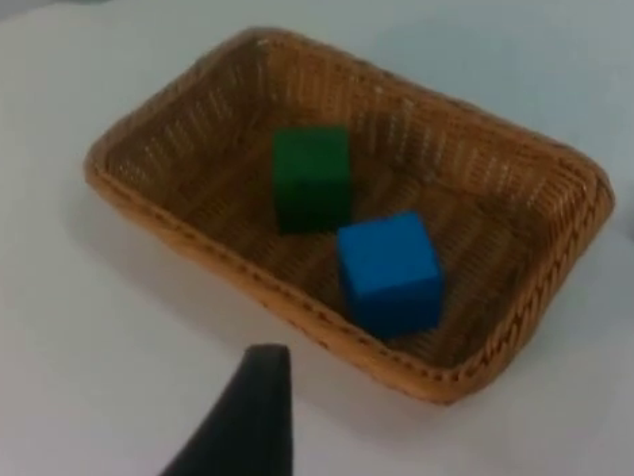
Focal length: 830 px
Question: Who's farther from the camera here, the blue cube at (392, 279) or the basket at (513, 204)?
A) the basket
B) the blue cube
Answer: A) the basket

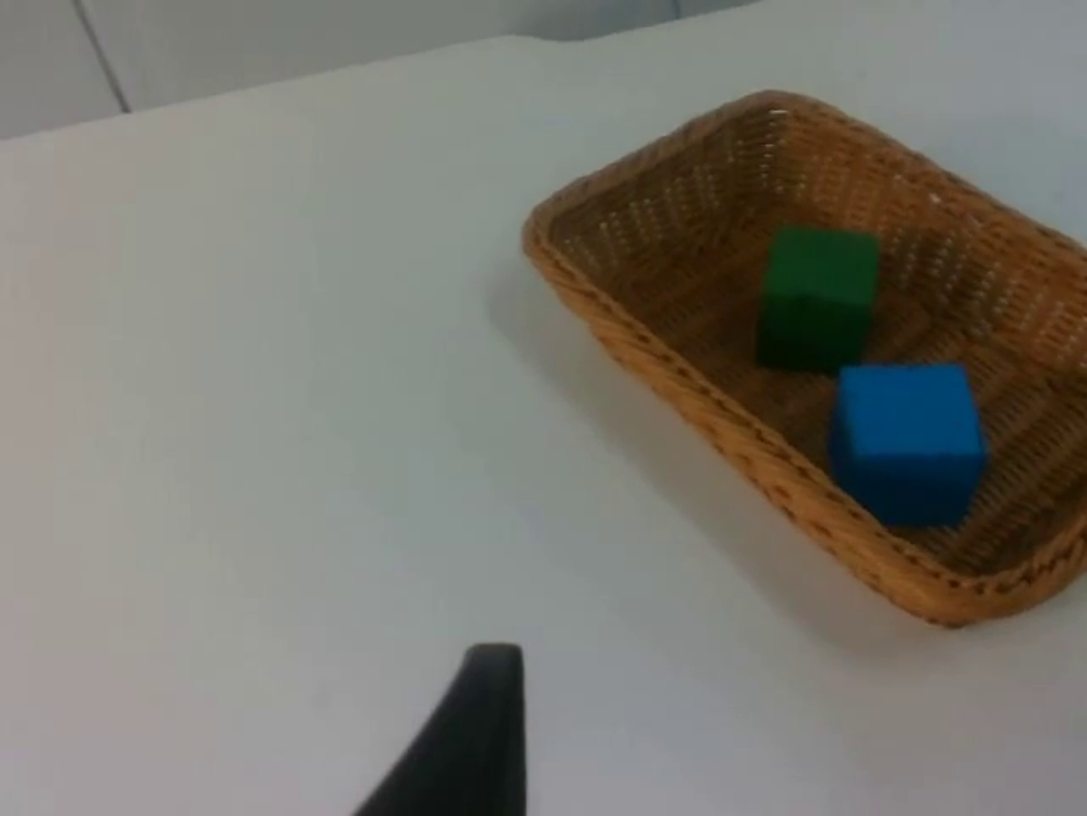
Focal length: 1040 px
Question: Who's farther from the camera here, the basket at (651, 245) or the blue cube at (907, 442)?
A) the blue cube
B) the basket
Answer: B) the basket

